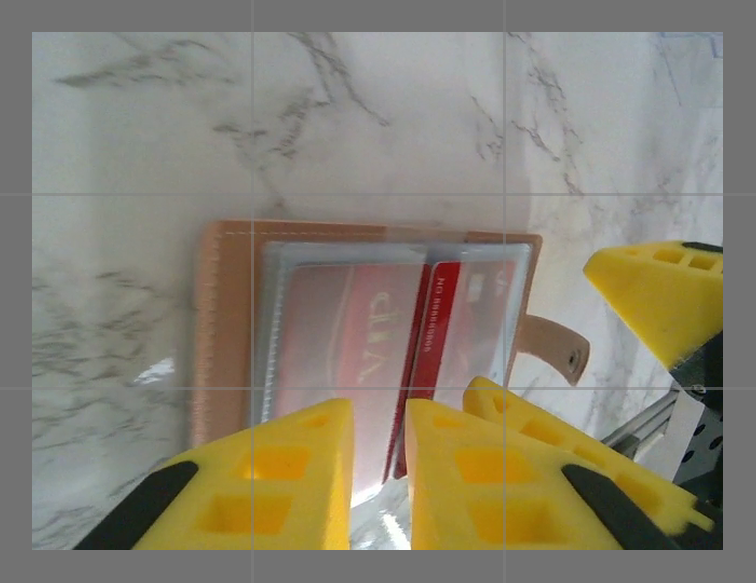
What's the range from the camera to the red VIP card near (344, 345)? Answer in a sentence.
Measured from the camera, the red VIP card near (344, 345) is 13.1 cm away.

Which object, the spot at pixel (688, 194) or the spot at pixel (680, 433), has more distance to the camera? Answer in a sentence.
Of the spot at pixel (688, 194) and the spot at pixel (680, 433), the more distant from the viewpoint is the spot at pixel (680, 433).

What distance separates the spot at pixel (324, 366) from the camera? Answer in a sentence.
The depth of the spot at pixel (324, 366) is 12.2 cm.

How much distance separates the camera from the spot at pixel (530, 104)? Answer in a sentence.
The z-distance from the camera to the spot at pixel (530, 104) is 17.3 cm.

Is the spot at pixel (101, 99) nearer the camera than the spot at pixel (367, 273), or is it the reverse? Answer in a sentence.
Between the spot at pixel (101, 99) and the spot at pixel (367, 273), the one more in the foreground is the spot at pixel (101, 99).

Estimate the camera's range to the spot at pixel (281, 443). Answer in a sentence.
Along the camera's viewing axis, the spot at pixel (281, 443) is 7.1 cm out.

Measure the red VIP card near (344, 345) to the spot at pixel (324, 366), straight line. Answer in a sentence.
The segment joining the red VIP card near (344, 345) and the spot at pixel (324, 366) has a length of 1.1 cm.

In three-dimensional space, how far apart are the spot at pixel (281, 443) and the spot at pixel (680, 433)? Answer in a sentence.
The estimated distance from the spot at pixel (680, 433) to the spot at pixel (281, 443) is 77.1 cm.

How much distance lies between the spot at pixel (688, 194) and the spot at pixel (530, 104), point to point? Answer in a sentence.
Taking depth into account, the spot at pixel (688, 194) and the spot at pixel (530, 104) are 28.9 cm apart.

